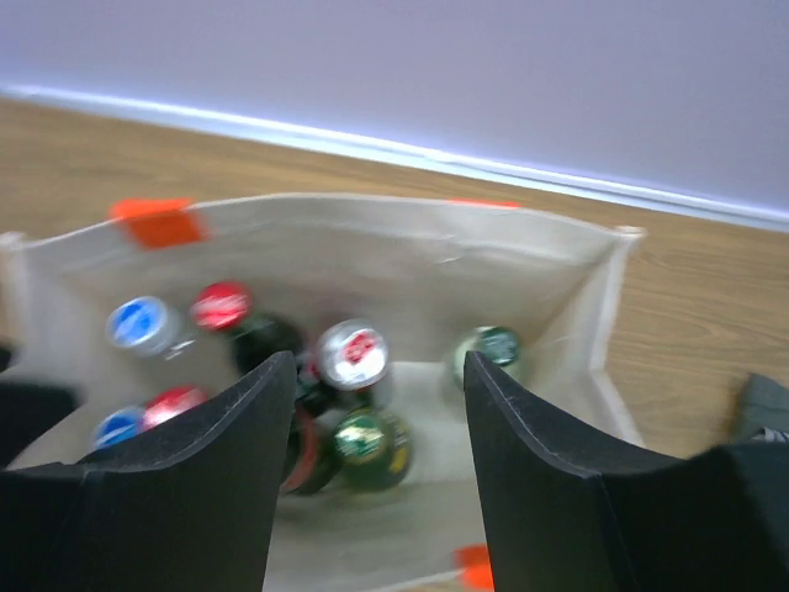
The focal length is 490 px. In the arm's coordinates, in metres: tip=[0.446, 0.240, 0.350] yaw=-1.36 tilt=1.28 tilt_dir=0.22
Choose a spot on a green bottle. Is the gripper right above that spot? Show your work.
Green bottle: pixel (371, 438)
Spot straight below the gripper: (395, 438)
Error right in the picture: about -0.012 m
Error up in the picture: about -0.005 m
Picture right, in the arm's axes = (cos(yaw), sin(yaw)) = (cos(-1.36), sin(-1.36)) = (0.209, -0.978)
Picture up, in the arm's axes = (-sin(yaw), cos(yaw)) = (0.978, 0.209)
Move = error right * picture right + error up * picture up = -0.012 * (0.209, -0.978) + (-0.005) * (0.978, 0.209) = (-0.007, 0.011) m
New position = tip + move = (0.446, 0.240) + (-0.007, 0.011) = (0.439, 0.251) m
Distance to move = sqrt((-0.007)^2 + 0.011^2) = 0.013 m
Lined up (within 0.02 m)? 0.013 < 0.02, so yes
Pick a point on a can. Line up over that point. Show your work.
Can: pixel (179, 400)
Spot straight below the gripper: (395, 438)
Error right in the picture: about -0.083 m
Error up in the picture: about -0.001 m
Picture right, in the arm's axes = (cos(yaw), sin(yaw)) = (cos(-1.36), sin(-1.36)) = (0.209, -0.978)
Picture up, in the arm's axes = (-sin(yaw), cos(yaw)) = (0.978, 0.209)
Move = error right * picture right + error up * picture up = -0.083 * (0.209, -0.978) + (-0.001) * (0.978, 0.209) = (-0.018, 0.081) m
New position = tip + move = (0.446, 0.240) + (-0.018, 0.081) = (0.428, 0.321) m
Distance to move = sqrt((-0.018)^2 + 0.081^2) = 0.083 m
Lined up before moving (within 0.02 m)? 0.083 >= 0.02, so no
